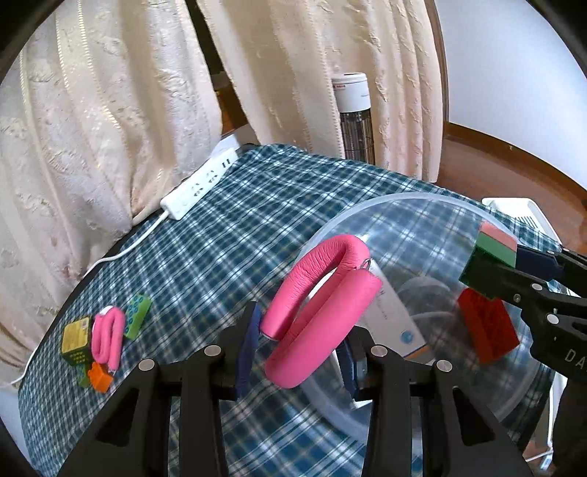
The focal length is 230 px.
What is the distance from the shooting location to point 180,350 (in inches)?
7.60

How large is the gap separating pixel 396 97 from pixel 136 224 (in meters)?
1.042

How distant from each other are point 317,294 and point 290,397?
0.105m

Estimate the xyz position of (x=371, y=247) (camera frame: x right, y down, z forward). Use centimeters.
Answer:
(7.8, -0.2, 22.0)

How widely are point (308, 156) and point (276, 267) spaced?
246 mm

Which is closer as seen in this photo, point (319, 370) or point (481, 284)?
point (481, 284)

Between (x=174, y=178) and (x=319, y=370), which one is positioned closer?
(x=319, y=370)

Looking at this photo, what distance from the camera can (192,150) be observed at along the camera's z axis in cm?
32.8

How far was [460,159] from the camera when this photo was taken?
1.483 m

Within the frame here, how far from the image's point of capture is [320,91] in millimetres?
402

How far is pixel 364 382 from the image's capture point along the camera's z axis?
0.066m

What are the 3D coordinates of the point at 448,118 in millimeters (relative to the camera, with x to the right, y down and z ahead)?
(1613, -1375, 1665)

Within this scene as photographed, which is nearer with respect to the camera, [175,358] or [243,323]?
[243,323]

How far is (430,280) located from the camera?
0.579 ft

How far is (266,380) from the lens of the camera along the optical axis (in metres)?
0.159

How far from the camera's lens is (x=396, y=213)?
0.772ft

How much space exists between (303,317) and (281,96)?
20.47 inches

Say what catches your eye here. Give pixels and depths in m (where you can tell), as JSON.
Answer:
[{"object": "yellow cube", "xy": [76, 339]}, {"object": "white power strip", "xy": [200, 187], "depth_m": 0.386}, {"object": "table", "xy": [257, 228], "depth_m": 0.287}, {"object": "pink strap", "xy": [319, 312], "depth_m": 0.087}]
